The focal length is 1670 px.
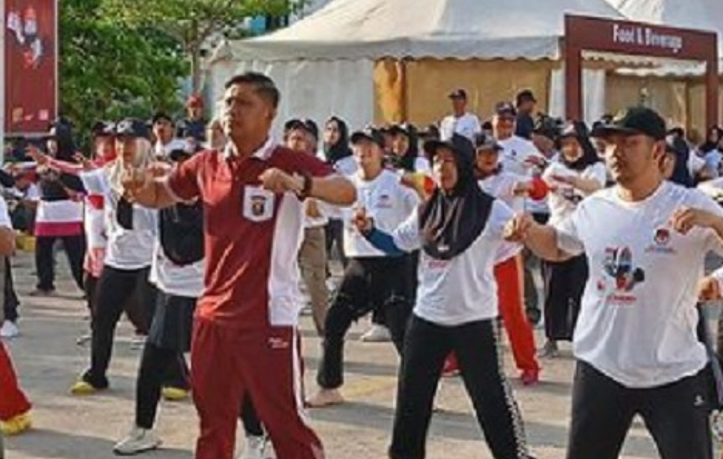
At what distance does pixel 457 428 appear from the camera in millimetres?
9494

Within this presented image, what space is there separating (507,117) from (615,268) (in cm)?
830

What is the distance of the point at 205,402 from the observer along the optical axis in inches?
262

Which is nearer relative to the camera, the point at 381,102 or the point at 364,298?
the point at 364,298

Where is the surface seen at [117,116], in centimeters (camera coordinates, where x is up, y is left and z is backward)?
(173, 372, -2527)

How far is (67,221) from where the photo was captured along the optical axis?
15.0m

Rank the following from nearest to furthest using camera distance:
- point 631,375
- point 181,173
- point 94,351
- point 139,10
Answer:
point 631,375
point 181,173
point 94,351
point 139,10

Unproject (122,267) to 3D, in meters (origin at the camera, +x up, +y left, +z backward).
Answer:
(-0.23, 1.43, -9.95)

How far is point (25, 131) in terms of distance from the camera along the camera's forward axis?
18.2 metres

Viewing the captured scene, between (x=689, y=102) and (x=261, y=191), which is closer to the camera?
(x=261, y=191)

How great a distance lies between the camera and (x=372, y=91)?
22783mm

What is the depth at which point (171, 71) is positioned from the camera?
86.1 ft

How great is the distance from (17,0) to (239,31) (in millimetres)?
11216

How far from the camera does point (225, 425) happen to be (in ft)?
21.9

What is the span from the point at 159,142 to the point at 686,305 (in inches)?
289

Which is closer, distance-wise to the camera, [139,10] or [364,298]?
[364,298]

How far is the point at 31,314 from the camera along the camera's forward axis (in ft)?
47.5

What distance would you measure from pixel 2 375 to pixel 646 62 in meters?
16.1

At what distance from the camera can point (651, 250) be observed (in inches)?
224

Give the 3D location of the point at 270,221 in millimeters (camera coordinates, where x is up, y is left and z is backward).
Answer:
(33, 357, -6537)

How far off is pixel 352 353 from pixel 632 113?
6.93 m

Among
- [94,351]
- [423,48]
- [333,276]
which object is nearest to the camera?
[94,351]

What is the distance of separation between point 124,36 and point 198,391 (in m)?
18.9
